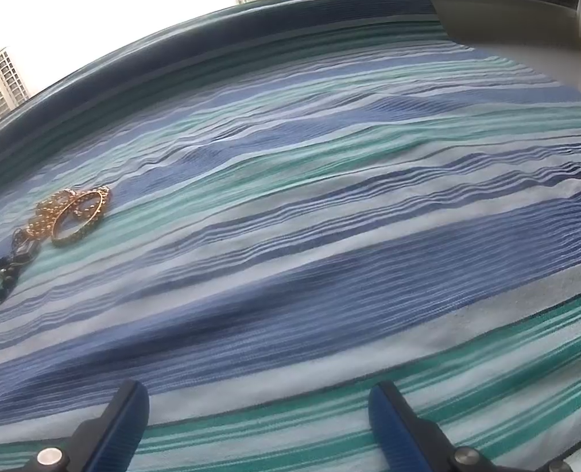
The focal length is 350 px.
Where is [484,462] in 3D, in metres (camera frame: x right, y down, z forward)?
(0.050, 0.053, 0.064)

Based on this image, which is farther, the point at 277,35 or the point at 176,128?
the point at 277,35

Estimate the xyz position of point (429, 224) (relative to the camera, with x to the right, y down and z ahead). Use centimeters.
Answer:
(8.2, -0.8, 19.9)

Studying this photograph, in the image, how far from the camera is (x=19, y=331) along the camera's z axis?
0.21 metres

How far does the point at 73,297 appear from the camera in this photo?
8.83 inches

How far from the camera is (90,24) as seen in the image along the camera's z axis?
233.4 centimetres

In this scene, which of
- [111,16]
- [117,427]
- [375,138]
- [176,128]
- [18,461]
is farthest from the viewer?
[111,16]

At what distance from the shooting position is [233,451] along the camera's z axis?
12.2 cm

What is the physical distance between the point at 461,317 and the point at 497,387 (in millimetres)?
38

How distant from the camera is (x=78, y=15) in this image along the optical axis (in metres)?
2.26

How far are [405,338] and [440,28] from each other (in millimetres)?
724

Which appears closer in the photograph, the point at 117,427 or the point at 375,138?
the point at 117,427

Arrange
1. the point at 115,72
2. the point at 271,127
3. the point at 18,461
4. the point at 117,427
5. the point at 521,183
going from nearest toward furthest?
the point at 117,427
the point at 18,461
the point at 521,183
the point at 271,127
the point at 115,72

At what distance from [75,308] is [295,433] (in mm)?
181

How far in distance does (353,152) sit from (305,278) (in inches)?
5.48

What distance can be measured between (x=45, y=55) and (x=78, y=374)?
3.47 metres

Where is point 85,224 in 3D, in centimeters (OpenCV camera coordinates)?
(-19.3, -1.7, 29.6)

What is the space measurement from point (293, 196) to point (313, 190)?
1.5 cm

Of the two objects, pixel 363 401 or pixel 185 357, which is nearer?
pixel 363 401

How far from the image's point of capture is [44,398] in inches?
6.09

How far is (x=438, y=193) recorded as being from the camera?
0.22 m

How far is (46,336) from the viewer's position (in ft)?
0.64

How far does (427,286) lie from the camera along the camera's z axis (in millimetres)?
166
